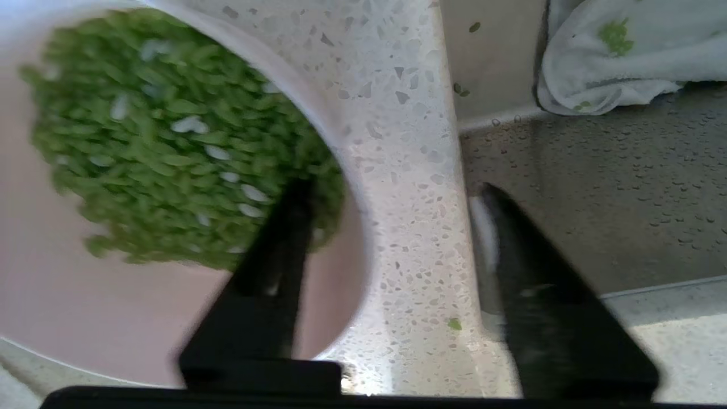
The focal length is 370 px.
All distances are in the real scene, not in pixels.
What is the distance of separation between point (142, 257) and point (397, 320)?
0.383 ft

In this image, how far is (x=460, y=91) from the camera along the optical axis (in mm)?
321

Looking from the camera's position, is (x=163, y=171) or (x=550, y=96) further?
(x=550, y=96)

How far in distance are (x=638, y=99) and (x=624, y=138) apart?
0.05 m

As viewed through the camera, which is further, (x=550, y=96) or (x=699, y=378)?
(x=550, y=96)

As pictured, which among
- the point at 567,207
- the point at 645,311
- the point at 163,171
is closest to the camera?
the point at 163,171

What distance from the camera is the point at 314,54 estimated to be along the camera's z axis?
124 mm

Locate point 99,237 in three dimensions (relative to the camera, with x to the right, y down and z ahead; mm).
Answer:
(-107, 13, 145)

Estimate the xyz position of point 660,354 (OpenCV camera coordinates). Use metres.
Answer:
(0.154, 0.079, 0.191)

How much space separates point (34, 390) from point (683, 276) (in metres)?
0.37

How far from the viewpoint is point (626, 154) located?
10.46 inches

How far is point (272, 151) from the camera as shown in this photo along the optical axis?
5.47 inches

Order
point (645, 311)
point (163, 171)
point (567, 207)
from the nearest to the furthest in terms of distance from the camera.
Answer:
point (163, 171) → point (645, 311) → point (567, 207)

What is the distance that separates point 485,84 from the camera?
0.32m

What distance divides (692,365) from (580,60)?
0.22 metres

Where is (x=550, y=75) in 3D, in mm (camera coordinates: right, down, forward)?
(151, -106, 300)

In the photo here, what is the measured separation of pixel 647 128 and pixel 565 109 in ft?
0.20

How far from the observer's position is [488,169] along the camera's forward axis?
0.30 meters

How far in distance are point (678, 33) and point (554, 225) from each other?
0.650 feet

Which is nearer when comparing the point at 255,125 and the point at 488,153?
the point at 255,125

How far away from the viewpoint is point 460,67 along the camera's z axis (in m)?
0.31

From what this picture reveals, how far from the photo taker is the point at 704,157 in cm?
24.4

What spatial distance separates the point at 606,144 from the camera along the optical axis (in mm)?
280
